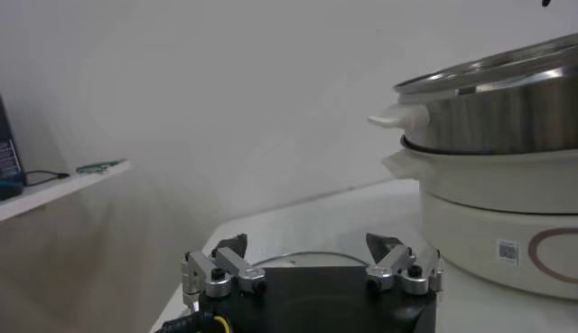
What is the Euclidean distance between the cover at <307, 257> and the spot at <511, 234> (centimetres)? No need to be exact. Tell me briefly.
Just about 28 cm.
distance camera the spot at <247, 143>
Answer in centimetres. No need to be exact. Tell me briefly.
Approximately 69 cm.
How far away does the spot at <492, 113> sit from the point where this was shot (centimetres)? No need to be exact. Tell me briefly.
I'd estimate 25 cm.
From the camera, how far is the cover at <307, 257> (centimetres)? No need to be exact. Tell me briefly.
Roughly 47 cm.
what is distance of the spot at <408, 88> to the camera
Answer in centimetres. No need to be exact. Tell me briefly.
33 cm, roughly.
